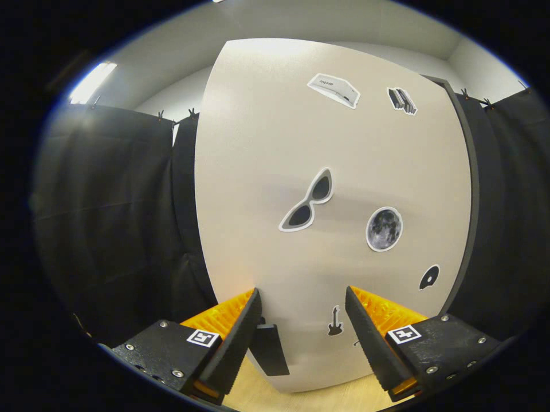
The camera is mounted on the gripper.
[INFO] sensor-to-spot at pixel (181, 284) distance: 911 mm.
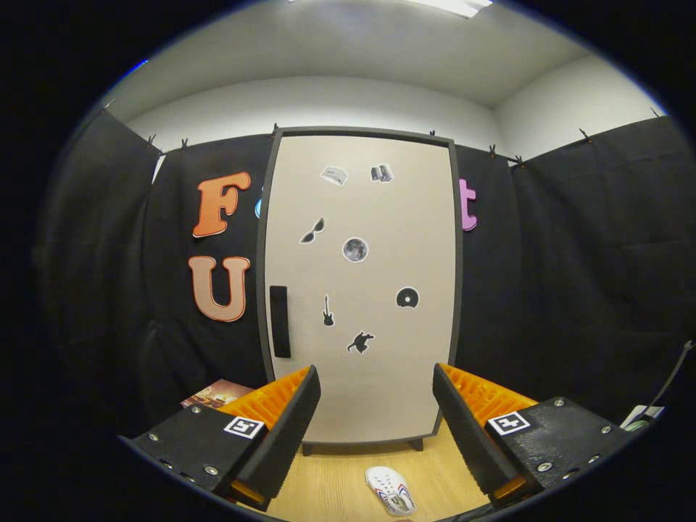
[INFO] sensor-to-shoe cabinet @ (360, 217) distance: 383 mm.
